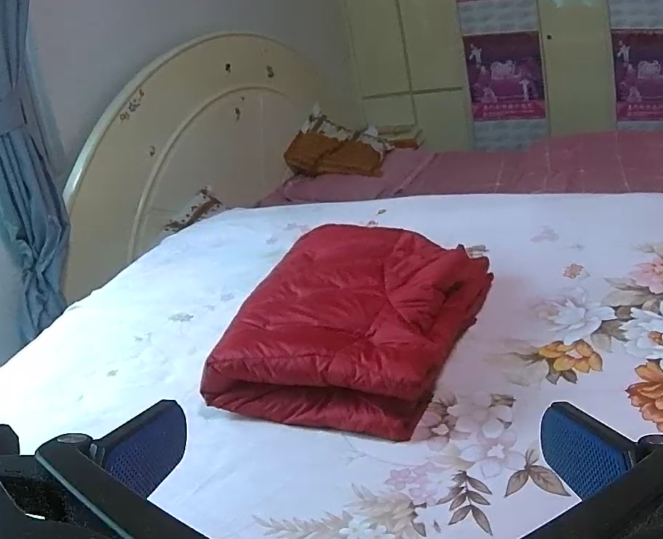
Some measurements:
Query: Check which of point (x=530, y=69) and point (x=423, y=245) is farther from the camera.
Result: point (x=530, y=69)
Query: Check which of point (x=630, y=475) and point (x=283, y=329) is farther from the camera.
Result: point (x=283, y=329)
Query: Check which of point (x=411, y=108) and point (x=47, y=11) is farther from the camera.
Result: point (x=411, y=108)
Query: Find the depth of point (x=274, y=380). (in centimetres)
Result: 46.0 centimeters
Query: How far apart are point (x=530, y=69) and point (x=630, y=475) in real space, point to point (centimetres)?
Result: 272.5 centimeters
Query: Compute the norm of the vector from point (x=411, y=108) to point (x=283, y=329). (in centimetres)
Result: 247.0 centimeters
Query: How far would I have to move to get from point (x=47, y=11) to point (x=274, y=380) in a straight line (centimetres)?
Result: 117.6 centimeters
